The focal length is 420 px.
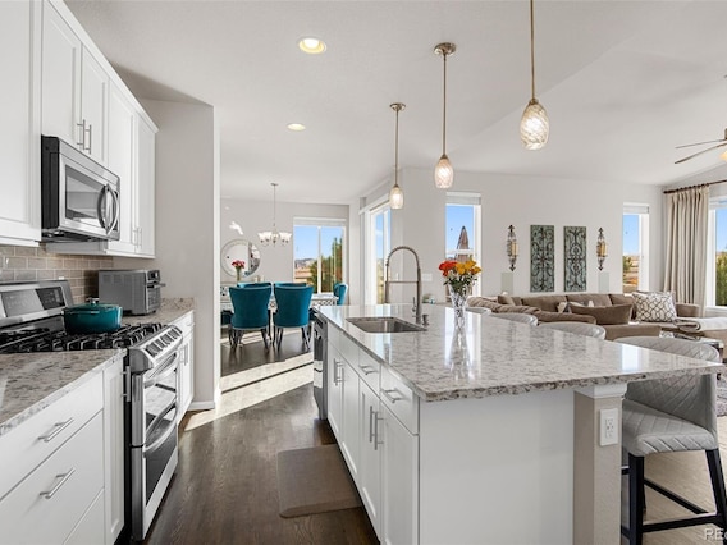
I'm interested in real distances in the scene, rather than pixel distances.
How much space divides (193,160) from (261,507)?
2.80 meters

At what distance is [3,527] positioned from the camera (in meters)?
1.03

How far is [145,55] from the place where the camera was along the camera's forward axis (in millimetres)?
2877

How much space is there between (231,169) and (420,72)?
3809mm

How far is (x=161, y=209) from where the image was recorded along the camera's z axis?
3646 millimetres

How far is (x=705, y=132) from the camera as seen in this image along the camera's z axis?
518cm

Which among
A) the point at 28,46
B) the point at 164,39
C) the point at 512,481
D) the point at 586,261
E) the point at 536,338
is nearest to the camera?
the point at 512,481

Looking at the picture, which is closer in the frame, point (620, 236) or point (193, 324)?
point (193, 324)

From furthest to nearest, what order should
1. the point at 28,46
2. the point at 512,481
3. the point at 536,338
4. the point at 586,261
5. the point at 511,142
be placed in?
the point at 586,261
the point at 511,142
the point at 536,338
the point at 28,46
the point at 512,481

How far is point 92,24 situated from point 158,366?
2.09 meters

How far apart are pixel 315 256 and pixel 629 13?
294 inches

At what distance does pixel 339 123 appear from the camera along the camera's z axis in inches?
164

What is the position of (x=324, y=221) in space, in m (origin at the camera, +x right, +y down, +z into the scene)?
(-0.85, -1.12, 9.27)

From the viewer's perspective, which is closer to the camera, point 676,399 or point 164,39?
point 676,399

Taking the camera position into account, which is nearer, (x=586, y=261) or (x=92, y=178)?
(x=92, y=178)

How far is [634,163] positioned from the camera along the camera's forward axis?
624 centimetres

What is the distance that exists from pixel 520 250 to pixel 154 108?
5361 mm

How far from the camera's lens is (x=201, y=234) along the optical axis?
3691 mm

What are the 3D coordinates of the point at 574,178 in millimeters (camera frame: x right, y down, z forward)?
(3515, -1569, 6855)

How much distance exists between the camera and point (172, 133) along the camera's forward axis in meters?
3.65

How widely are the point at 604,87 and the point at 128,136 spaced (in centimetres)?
437

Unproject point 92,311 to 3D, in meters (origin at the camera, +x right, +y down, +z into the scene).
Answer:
(-1.37, 0.20, 2.17)

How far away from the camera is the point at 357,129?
435cm
